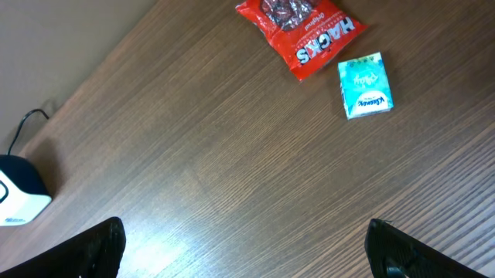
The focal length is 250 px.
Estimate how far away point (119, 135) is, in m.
0.457
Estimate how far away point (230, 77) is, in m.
0.406
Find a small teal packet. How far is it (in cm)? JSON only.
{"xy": [364, 85], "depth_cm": 31.5}
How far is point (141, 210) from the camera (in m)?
0.421
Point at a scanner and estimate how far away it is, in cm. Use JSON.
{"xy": [18, 196], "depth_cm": 43.4}
